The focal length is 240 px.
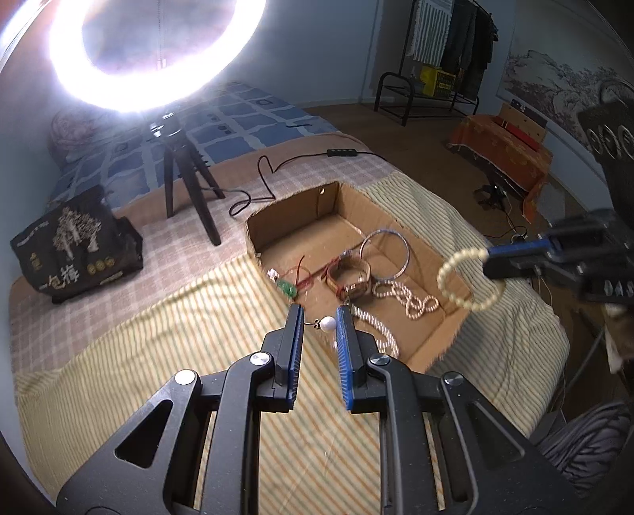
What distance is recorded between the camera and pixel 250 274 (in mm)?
316

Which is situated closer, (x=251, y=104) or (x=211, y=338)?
(x=211, y=338)

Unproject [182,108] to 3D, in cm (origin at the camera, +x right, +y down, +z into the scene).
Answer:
(-58.8, -61.9, 81.2)

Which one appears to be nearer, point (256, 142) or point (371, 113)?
point (256, 142)

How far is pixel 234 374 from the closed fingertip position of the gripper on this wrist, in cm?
6.7

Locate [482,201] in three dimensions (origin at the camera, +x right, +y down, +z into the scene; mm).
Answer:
(875, -261, 1063)

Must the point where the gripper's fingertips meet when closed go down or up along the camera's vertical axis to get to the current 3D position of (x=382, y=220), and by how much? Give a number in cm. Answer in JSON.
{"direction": "up", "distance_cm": 7.7}

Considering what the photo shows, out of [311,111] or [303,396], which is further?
[311,111]

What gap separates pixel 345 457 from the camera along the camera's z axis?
18.4 centimetres

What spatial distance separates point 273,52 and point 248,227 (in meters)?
1.612

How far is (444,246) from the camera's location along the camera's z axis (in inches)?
14.78

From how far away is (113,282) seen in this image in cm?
28.0

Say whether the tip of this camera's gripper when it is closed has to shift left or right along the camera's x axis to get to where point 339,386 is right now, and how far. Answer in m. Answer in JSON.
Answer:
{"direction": "right", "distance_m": 0.024}

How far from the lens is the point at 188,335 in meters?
0.252

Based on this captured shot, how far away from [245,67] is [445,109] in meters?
2.337

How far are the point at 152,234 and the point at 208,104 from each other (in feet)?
2.606

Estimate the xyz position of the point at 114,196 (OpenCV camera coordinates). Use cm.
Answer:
(-47.8, -12.7, 41.8)

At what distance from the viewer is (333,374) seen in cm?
24.3

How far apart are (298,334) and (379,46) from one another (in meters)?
2.372

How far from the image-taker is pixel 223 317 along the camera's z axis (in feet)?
0.897

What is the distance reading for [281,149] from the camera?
21.18 inches

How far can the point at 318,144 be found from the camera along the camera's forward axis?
570 millimetres

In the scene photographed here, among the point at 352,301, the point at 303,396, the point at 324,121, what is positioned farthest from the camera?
the point at 324,121

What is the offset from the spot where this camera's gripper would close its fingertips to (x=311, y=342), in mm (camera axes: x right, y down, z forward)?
(-7, 70, 135)

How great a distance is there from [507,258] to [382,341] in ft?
0.598

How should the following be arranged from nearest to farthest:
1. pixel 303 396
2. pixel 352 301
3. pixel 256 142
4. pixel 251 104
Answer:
pixel 303 396
pixel 352 301
pixel 256 142
pixel 251 104

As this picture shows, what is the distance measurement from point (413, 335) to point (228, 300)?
23.4 cm
